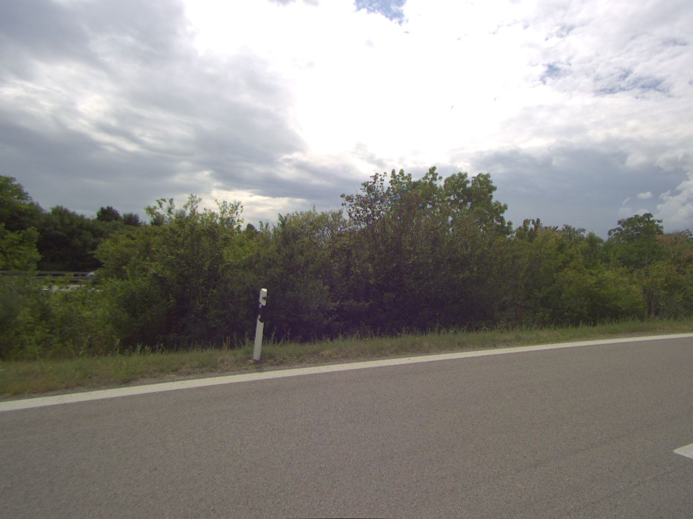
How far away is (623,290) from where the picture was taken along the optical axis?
1776 cm

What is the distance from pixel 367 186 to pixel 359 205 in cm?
61

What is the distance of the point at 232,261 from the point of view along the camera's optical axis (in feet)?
48.1

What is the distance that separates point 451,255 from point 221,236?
798cm

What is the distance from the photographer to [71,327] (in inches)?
500

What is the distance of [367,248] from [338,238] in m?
1.03

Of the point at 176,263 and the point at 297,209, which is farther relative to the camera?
the point at 297,209

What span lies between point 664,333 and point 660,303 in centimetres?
1241

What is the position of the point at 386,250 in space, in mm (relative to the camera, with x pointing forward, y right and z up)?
(13301, 1236, 267)

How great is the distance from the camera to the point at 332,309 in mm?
12881

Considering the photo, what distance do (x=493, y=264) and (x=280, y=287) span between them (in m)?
8.70

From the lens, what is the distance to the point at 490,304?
1506 cm

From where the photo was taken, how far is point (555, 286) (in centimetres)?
1844

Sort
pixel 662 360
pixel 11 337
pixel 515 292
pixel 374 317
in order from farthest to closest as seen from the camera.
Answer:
1. pixel 515 292
2. pixel 374 317
3. pixel 11 337
4. pixel 662 360

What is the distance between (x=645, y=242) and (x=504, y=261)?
2360 inches

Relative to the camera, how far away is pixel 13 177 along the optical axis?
5358 cm

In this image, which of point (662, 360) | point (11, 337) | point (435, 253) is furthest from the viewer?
point (435, 253)

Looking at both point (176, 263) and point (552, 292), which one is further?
point (552, 292)

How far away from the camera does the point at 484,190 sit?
75.4 ft

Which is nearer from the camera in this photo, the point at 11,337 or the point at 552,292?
the point at 11,337

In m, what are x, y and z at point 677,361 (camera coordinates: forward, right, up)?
(6.80, 5.28, -1.57)

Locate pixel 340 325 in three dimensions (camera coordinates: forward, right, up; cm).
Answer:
(1276, -19, -190)

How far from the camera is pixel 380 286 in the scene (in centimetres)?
1344
